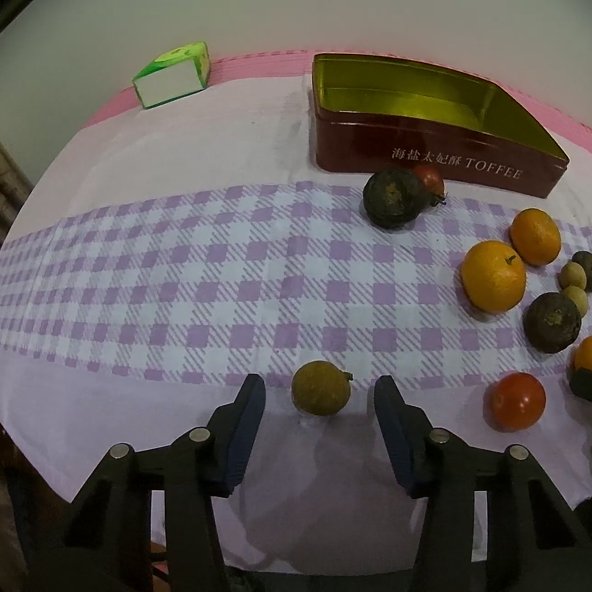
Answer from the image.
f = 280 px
If the arm swaps the places of the small round red tomato at (518, 395) and the small brown-green round fruit at (320, 387), which way does the small round red tomato at (518, 395) travel in the image, left or right?
A. right
B. left

B.

Which direction, left or right as seen by the camera, moves the small brown-green round fruit at (320, 387) horizontally farther from the dark fruit at (553, 319)?
A. right
B. left

B.

